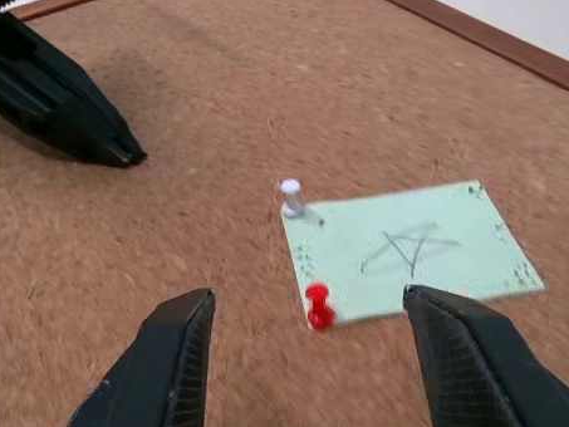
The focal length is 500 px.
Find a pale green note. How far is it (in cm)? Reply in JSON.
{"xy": [412, 253], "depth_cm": 16.8}
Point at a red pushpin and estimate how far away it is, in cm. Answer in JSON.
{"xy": [318, 308], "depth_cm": 15.2}
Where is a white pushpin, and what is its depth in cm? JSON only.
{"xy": [292, 197], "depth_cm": 17.1}
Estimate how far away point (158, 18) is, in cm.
28.4
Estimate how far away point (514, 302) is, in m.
0.153
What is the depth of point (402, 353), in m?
0.144
